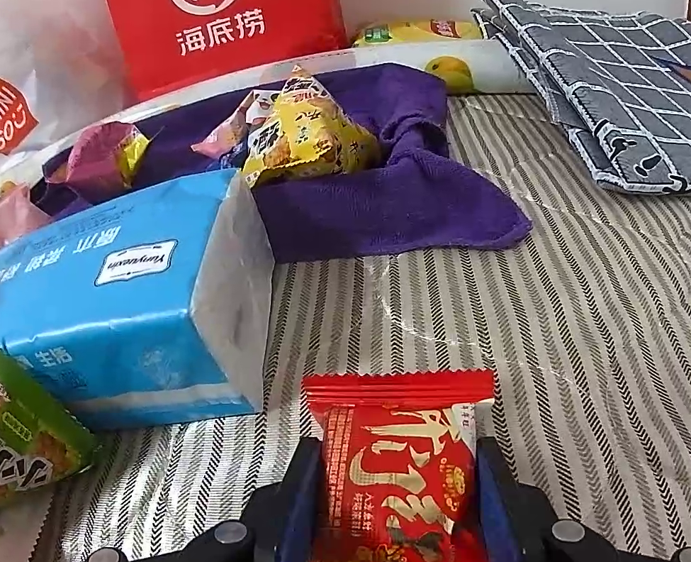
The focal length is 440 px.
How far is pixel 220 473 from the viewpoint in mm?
130

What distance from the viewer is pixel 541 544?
6.5 centimetres

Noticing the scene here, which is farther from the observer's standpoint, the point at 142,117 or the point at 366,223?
the point at 142,117

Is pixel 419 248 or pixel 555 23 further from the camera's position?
pixel 555 23

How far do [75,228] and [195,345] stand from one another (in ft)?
0.300

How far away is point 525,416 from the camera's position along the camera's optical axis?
4.97 inches

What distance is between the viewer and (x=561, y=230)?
192mm

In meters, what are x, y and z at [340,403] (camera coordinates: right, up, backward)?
(-0.002, -0.034, -0.119)

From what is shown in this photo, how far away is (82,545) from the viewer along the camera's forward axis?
0.372 ft

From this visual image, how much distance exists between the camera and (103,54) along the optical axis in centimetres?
41.2

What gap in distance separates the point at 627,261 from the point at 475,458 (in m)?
0.131

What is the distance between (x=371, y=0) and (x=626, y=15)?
29.3 cm

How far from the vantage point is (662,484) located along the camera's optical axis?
9.5 centimetres

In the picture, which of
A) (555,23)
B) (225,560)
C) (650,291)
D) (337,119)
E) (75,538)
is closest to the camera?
(225,560)

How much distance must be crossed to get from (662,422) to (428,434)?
84 millimetres

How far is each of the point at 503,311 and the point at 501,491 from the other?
0.088 metres

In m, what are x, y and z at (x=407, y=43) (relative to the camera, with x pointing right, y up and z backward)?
(0.050, 0.218, -0.354)

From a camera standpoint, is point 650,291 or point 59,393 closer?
point 59,393

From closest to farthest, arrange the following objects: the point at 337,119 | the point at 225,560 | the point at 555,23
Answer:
the point at 225,560
the point at 337,119
the point at 555,23

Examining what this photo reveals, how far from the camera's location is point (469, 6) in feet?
1.416

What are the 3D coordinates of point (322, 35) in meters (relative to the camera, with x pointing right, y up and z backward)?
(-0.028, 0.235, -0.372)

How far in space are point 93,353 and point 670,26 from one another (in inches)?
21.25

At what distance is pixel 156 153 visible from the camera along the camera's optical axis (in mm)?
349
